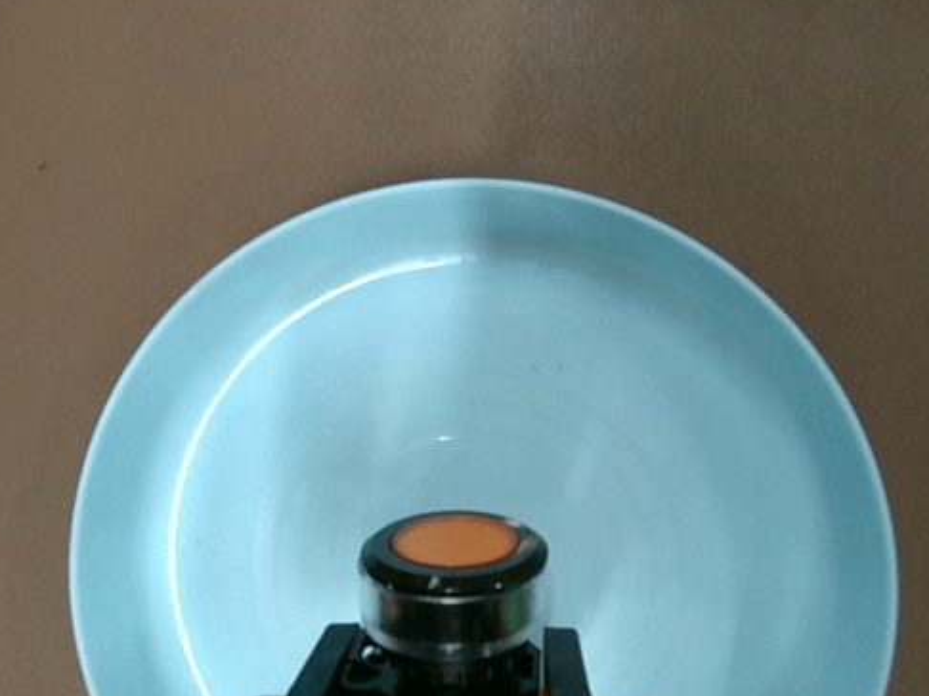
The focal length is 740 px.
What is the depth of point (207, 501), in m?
0.179
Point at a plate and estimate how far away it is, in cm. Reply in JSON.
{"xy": [530, 352], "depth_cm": 17.0}
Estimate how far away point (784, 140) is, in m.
0.171
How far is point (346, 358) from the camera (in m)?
0.173
